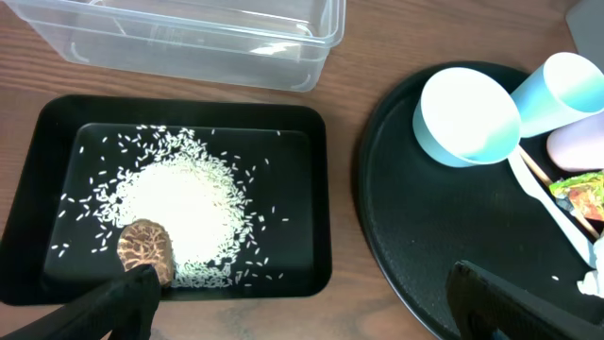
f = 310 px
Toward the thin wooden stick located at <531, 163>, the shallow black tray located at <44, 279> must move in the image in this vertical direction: up.
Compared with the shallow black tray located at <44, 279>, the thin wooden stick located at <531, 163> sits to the right in the photo.
